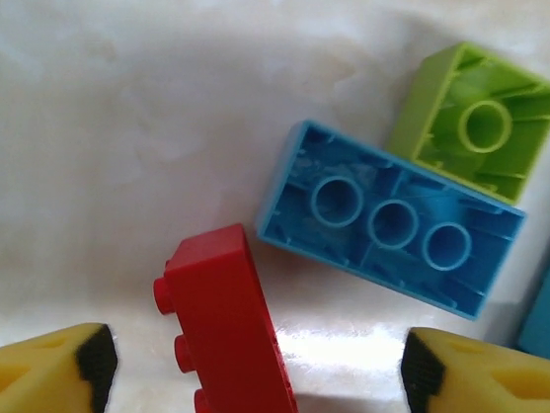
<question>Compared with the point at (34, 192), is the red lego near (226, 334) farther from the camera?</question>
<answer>no</answer>
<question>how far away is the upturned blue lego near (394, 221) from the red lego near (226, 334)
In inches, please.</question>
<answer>2.1in</answer>
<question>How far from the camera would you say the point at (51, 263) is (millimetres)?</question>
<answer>113mm</answer>
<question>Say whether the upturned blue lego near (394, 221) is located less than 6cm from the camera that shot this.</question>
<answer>no</answer>
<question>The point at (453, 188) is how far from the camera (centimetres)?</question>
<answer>9.9cm</answer>
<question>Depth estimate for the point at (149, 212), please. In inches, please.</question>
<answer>4.5in</answer>
